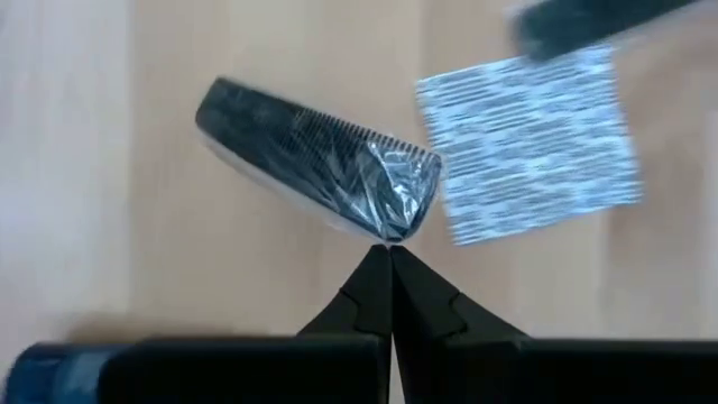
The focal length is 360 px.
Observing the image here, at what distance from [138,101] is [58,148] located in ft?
0.15

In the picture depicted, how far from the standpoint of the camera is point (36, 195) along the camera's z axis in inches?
7.03

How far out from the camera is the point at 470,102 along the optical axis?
175mm

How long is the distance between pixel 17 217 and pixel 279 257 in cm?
13.2

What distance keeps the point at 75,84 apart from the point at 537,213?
0.769ft

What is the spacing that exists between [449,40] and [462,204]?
3.12 inches

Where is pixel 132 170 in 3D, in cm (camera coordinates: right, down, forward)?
(-11.0, -1.4, 17.8)

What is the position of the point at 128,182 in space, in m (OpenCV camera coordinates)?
(-0.113, -0.008, 0.178)

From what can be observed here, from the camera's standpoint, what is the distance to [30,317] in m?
0.18

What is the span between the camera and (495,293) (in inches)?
7.04

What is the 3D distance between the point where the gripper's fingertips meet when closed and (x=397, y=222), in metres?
0.01

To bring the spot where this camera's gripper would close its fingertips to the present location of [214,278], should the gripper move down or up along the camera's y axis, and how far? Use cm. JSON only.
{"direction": "down", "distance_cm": 2.1}

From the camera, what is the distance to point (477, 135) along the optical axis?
17.6 cm

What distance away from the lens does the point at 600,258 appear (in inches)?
7.00

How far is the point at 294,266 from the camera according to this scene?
0.587 feet

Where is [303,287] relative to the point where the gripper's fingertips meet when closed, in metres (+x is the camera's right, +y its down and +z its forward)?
(-0.037, 0.025, 0.070)

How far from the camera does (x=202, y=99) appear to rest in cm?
17.6

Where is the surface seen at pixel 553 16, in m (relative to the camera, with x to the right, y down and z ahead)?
(0.094, -0.087, 0.172)

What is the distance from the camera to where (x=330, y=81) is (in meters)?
0.18

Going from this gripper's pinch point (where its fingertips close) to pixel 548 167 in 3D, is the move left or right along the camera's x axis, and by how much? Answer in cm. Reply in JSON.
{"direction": "right", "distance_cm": 8.2}

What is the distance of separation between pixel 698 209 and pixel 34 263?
12.94 inches

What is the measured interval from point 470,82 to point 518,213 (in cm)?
6.8
